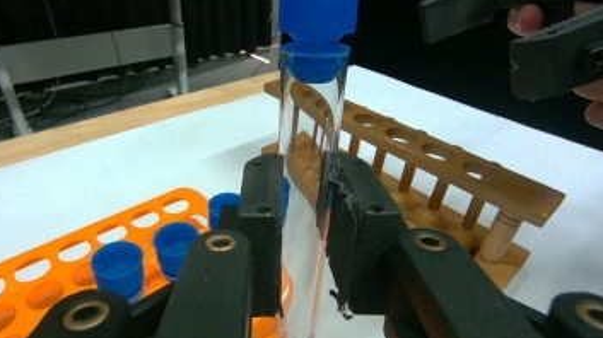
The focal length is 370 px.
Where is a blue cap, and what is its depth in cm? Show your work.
Position in the image: (173, 238)
Edges: (160, 266), (182, 222)
Size in pixels = sqrt((182 - 160)**2 + (266 - 222)**2) = 49 px
Physical size ~ 1.7 cm
Depth = focal length * physical size / size in pixels = 370 * 1.7 / 49 = 12.8 cm
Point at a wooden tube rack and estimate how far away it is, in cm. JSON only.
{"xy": [525, 200], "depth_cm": 21.6}
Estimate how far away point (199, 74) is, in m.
2.31
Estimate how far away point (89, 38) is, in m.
1.55
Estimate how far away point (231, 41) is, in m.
2.52
